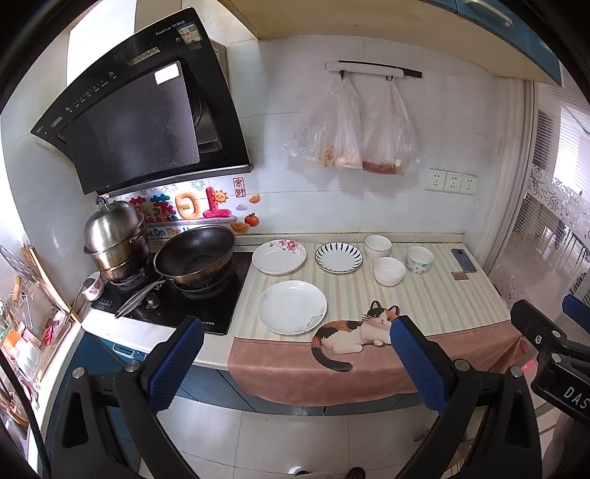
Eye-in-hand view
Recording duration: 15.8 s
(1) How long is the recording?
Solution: The recording is 15.8 s long.
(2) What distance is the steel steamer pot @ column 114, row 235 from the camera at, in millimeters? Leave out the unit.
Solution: 606
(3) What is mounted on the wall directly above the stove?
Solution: A black range hood
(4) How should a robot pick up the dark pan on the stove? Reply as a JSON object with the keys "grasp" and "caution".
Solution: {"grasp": "hold it firmly by the long handle and keep it level", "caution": "treat it as hot, since it is sitting on the stove"}
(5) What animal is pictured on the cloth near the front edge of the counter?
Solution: A cat is pictured on the cloth.
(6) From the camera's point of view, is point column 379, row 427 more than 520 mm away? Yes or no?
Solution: yes
